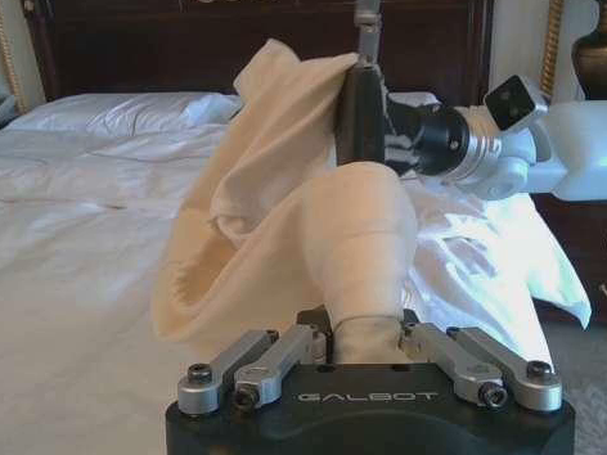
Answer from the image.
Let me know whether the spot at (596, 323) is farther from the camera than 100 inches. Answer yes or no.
No.
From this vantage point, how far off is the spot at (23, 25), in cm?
224.4 centimetres.
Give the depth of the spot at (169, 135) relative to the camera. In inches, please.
55.5 inches.
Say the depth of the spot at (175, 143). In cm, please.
133.9 centimetres.
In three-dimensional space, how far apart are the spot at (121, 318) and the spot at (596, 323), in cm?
149.3 centimetres.
